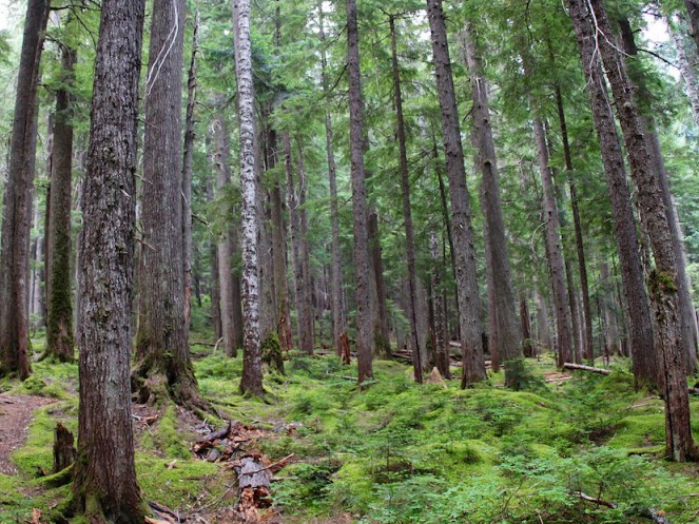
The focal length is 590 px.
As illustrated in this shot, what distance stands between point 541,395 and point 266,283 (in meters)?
9.45

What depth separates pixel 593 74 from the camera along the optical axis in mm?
8444

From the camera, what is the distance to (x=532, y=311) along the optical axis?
4908cm

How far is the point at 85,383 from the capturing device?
5340mm

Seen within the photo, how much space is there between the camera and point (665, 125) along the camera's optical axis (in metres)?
15.9

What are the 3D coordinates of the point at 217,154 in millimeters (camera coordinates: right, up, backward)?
(-4569, 3720, -19967)

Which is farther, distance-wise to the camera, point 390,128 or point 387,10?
point 390,128

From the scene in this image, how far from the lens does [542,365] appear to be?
22.1 metres

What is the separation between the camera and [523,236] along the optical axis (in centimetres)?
2463

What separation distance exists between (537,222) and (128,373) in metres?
20.2

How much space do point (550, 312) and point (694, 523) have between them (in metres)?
28.8

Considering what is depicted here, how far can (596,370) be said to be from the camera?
15.9 meters

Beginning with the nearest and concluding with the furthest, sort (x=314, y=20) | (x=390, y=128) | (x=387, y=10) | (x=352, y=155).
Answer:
(x=352, y=155) → (x=387, y=10) → (x=390, y=128) → (x=314, y=20)

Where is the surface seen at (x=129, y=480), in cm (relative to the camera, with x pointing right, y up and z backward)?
(-210, -207, -556)

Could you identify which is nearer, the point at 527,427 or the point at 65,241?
the point at 527,427

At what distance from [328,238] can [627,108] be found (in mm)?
29066

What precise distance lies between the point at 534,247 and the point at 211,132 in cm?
1317

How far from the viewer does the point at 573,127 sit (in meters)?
16.6

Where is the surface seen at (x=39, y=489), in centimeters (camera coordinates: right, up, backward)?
(-321, -236, -598)

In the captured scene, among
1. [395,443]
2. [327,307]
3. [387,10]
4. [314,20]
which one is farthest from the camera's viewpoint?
[327,307]

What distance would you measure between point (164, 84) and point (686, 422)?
8.85m

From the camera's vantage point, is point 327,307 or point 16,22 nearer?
point 16,22

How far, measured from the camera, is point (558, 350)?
18.1m
